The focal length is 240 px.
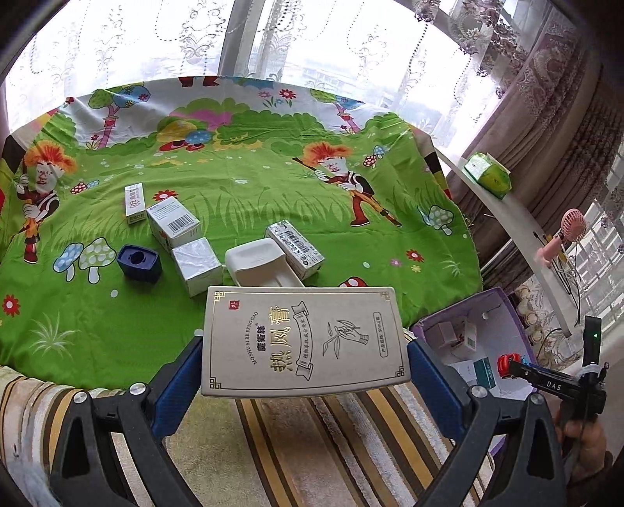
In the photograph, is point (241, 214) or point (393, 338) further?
point (241, 214)

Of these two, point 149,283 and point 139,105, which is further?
point 139,105

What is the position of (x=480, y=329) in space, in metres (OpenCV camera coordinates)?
(0.398, 0.137, 0.437)

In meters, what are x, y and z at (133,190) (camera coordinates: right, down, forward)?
(-0.255, -0.116, 0.271)

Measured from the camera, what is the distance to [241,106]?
45.6 cm

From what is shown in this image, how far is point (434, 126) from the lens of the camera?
0.649 meters

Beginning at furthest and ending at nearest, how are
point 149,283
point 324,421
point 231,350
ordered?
point 149,283 > point 324,421 > point 231,350

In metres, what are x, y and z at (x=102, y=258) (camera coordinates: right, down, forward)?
(-0.248, -0.014, 0.212)

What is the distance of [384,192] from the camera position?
0.447 m

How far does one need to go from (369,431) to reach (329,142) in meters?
0.551

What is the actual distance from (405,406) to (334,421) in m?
0.054

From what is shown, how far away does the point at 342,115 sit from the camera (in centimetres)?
55.0

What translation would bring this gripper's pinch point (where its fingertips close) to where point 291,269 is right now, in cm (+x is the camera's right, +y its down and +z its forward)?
(-1.7, -3.5, 13.6)

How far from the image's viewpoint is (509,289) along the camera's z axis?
1143mm

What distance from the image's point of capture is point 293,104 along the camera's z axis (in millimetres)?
505

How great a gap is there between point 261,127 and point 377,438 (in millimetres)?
569

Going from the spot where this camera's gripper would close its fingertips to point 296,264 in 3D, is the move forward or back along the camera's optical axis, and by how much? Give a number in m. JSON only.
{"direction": "forward", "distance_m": 0.133}

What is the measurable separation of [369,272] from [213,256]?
19.9cm

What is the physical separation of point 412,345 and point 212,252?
19.8 centimetres

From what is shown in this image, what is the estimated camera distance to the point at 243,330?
10.0 centimetres

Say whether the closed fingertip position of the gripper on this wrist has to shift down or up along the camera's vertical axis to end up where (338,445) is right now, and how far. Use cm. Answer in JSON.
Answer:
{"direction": "down", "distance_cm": 6.9}

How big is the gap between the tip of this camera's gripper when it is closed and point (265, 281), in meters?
0.136

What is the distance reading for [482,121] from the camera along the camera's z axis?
630 millimetres

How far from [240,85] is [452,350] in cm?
76.1

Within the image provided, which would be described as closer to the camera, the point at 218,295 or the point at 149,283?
the point at 218,295

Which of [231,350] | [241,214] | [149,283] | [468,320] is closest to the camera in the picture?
[231,350]

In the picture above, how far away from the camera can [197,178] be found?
344 millimetres
